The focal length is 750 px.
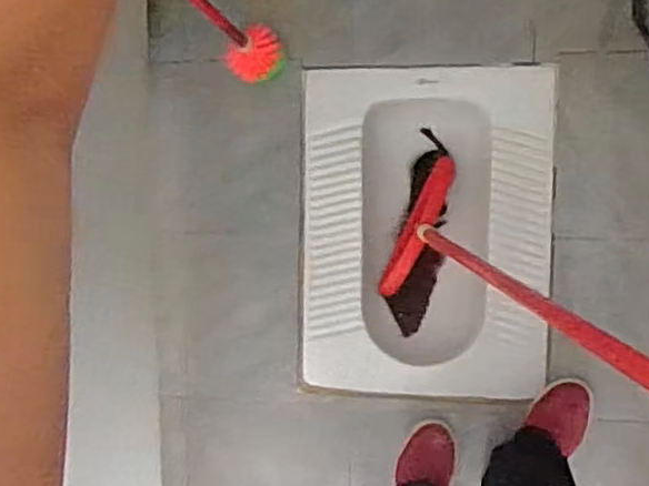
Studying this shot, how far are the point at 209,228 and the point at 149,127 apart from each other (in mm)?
219

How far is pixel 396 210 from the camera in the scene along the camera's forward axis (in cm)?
152.4

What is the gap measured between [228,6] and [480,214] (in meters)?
0.572

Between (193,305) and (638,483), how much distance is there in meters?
0.825

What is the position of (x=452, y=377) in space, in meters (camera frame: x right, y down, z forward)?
(0.238, 0.250, 1.381)

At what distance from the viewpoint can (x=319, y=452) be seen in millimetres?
1455

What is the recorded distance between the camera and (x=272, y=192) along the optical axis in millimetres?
1425

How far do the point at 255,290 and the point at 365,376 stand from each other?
0.874 ft

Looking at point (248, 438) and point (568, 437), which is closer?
point (568, 437)

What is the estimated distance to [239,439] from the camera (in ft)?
4.775

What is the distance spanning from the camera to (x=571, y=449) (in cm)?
125.2

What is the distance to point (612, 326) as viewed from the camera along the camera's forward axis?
125.0cm

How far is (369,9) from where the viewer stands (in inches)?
52.51

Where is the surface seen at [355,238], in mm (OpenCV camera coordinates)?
(57, -9, 1390)

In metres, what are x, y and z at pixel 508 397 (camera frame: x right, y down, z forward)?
(0.330, 0.278, 1.331)

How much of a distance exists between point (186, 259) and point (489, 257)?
0.546 m

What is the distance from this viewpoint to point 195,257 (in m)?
1.382

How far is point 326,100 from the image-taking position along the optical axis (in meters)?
1.375

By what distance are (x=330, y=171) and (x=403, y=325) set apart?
34.5 centimetres

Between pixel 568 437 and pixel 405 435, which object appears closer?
pixel 568 437

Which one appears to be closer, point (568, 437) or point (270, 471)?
point (568, 437)
